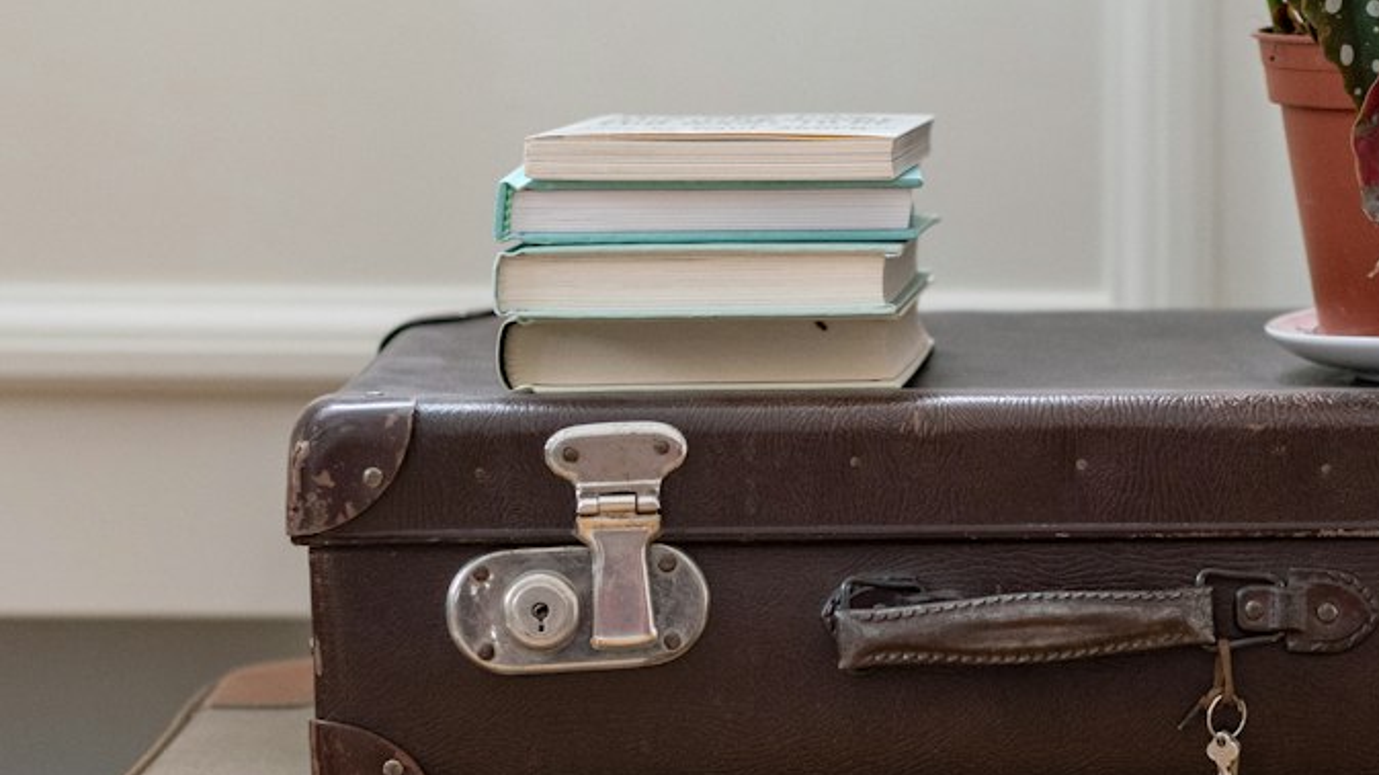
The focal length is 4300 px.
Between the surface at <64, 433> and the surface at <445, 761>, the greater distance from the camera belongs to the surface at <64, 433>.
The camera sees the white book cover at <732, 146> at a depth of 1.59 m.
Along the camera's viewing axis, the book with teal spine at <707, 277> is 1.59 m out.
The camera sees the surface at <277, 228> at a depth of 2.01 m.
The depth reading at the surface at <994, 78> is 2.00 m.
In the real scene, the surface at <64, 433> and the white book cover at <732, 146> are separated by 0.56 m, point to point.
